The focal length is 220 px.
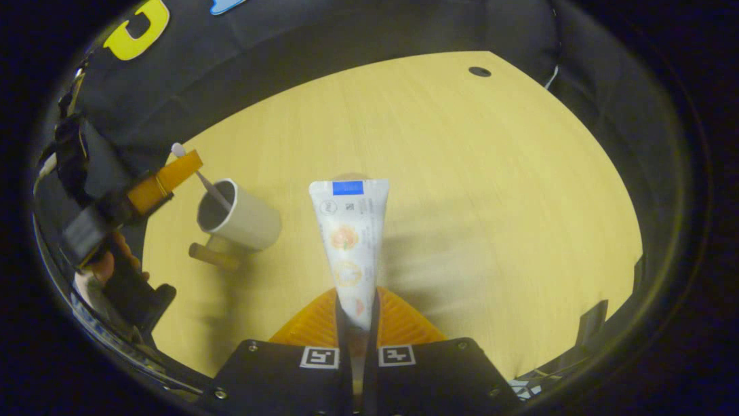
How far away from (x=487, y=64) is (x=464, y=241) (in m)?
0.533

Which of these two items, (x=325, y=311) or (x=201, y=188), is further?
(x=201, y=188)

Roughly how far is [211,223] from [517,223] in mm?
400

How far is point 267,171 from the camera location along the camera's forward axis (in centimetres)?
36.8

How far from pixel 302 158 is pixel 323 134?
6.9 cm

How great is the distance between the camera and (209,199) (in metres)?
0.232

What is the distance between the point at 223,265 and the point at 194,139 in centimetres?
62.0

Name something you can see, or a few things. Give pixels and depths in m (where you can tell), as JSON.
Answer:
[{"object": "white cup", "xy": [238, 215], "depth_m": 0.223}, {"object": "toothpaste tube", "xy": [349, 241]}]

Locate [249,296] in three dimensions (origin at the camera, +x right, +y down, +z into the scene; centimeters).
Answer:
(-17.7, 15.3, 26.5)

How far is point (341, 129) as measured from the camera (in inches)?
14.74

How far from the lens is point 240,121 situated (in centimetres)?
49.6

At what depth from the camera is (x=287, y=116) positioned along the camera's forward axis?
438 mm

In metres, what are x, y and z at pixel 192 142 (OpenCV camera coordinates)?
(-0.611, -0.252, 0.538)

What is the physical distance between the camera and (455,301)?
0.216 meters

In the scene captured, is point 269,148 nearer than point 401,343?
No

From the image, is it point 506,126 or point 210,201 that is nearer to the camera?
point 210,201

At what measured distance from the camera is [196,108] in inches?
17.44

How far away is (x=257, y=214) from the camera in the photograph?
0.257m
